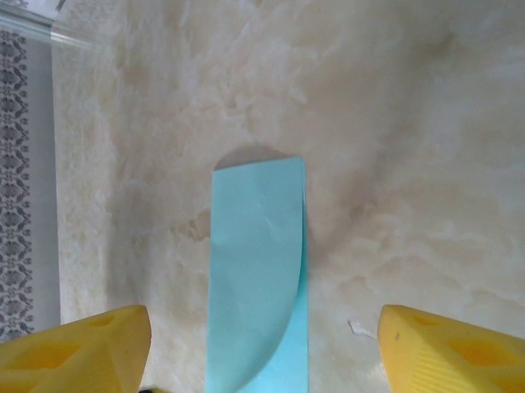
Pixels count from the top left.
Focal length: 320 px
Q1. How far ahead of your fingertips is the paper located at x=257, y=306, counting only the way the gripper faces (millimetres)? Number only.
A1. 114

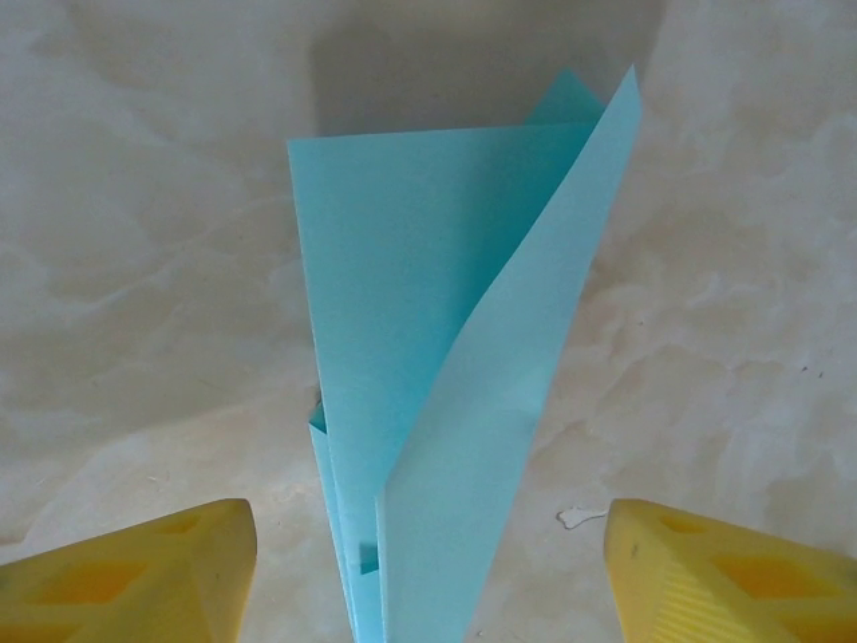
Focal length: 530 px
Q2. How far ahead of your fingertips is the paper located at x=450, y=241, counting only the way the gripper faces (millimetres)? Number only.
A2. 42

